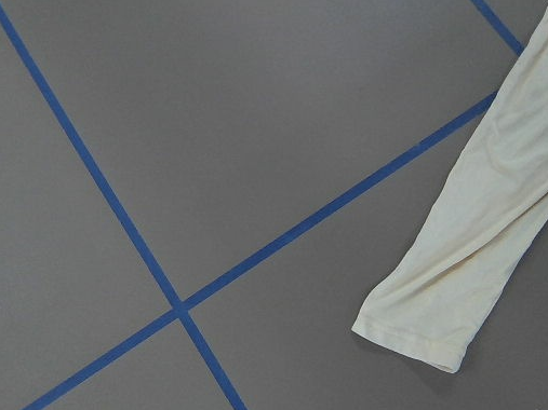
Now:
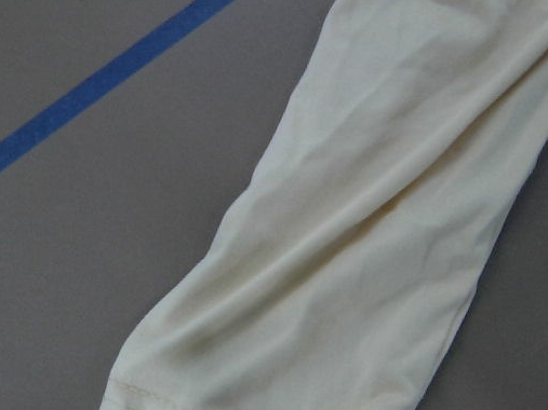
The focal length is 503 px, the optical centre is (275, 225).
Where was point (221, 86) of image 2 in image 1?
[402, 200]
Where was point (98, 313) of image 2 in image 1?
[350, 289]
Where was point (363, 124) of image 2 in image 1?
[462, 223]
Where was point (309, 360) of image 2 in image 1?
[435, 313]
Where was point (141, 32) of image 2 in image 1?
[368, 174]
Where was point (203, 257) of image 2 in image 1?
[393, 270]
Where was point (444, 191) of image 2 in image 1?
[493, 253]
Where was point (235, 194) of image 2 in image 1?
[406, 246]
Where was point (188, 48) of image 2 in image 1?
[388, 182]
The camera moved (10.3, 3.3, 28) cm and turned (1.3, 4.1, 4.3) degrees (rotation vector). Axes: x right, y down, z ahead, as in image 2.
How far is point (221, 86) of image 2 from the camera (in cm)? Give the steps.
Same point in image 1: (402, 200)
Lens distortion: small
Without the rotation = (402, 200) rotated by (-1.3, -4.1, -4.3) degrees = (362, 204)
Disparity in x = 362 − 221 = 141 px
Pixels from centre = 362 − 275 = 87 px
Depth = (focal length × move right − pixels from centre × move ahead) ÷ disparity = (503 × 10.3 − 87 × 28) ÷ 141 = (5180.9 − 2436) ÷ 141 = 2744.9 ÷ 141 = 19.5 cm
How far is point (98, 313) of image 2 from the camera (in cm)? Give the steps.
Same point in image 1: (350, 289)
Lens distortion: small
Without the rotation = (350, 289) rotated by (-1.3, -4.1, -4.3) degrees = (319, 296)
Disparity in x = 319 − 98 = 221 px
Pixels from centre = 319 − 275 = 44 px
Depth = (focal length × move right − pixels from centre × move ahead) ÷ disparity = (503 × 10.3 − 44 × 28) ÷ 221 = (5180.9 − 1232) ÷ 221 = 3948.9 ÷ 221 = 17.9 cm
